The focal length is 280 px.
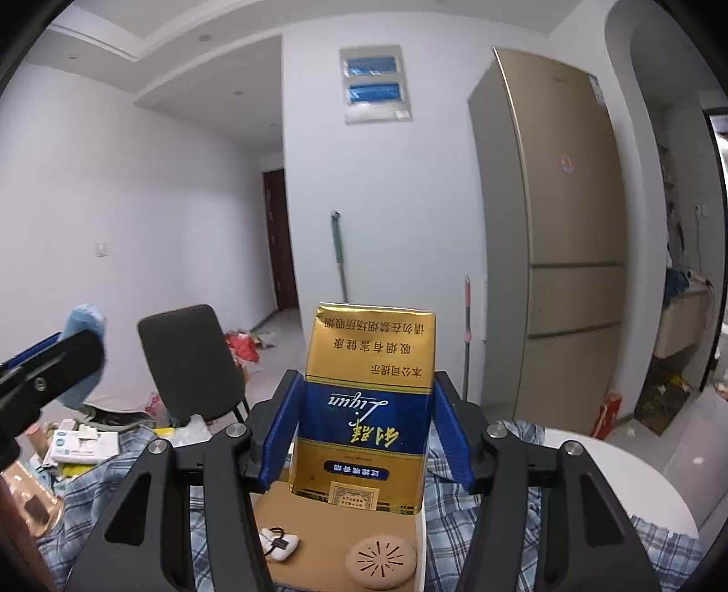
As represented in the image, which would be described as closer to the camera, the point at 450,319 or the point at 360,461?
the point at 360,461

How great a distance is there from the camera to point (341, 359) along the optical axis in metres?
0.115

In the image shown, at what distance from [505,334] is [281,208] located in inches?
143.57

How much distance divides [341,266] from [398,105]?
86.9 cm

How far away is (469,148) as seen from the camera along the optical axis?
3.769 ft

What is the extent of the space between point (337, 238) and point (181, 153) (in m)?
1.986

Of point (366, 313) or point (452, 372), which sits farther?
point (452, 372)

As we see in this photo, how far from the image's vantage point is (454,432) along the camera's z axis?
0.266 feet

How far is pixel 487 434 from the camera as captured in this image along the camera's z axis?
0.074 meters

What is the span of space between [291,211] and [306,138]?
389 millimetres

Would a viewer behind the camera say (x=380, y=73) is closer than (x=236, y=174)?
Yes

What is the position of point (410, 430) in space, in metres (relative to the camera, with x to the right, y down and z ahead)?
(0.018, 0.049, 0.101)

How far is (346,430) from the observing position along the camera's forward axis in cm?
10.4

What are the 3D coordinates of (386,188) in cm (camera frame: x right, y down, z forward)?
(11.3, -54.4, 123.9)

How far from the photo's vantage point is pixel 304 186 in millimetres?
1263

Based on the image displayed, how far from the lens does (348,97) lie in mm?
1121

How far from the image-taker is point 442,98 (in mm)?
1086
